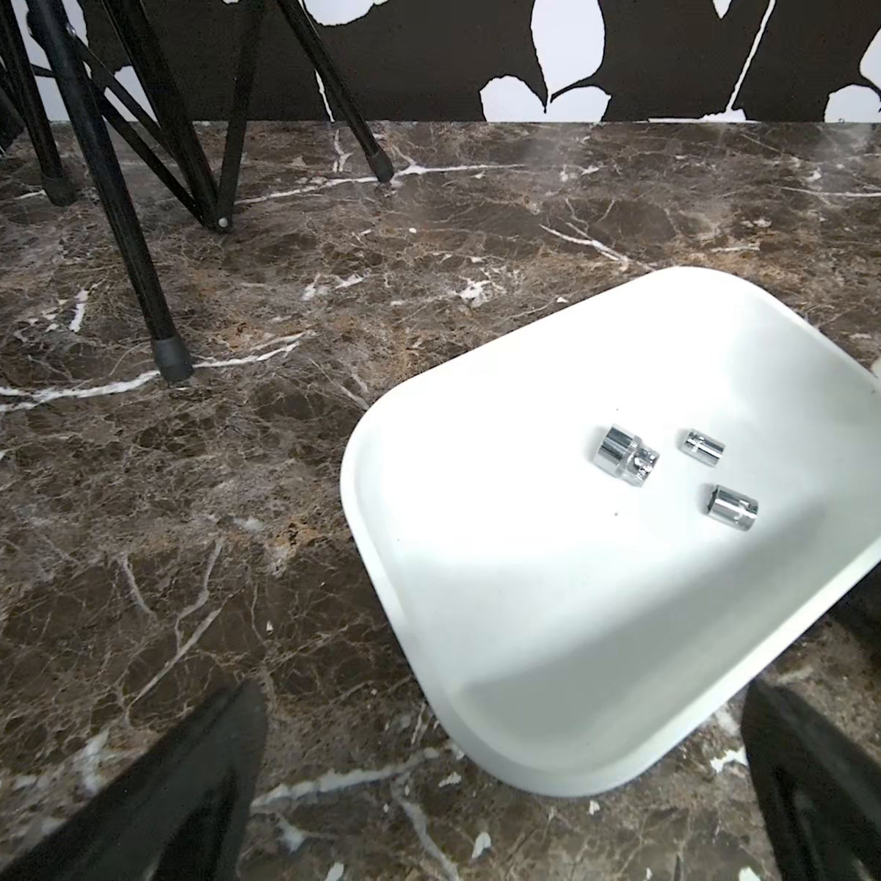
The approach depth from the fingertips to the box located at [580, 626] is about 102 mm.
The lateral correction needed for the box located at [580, 626] is to the right.
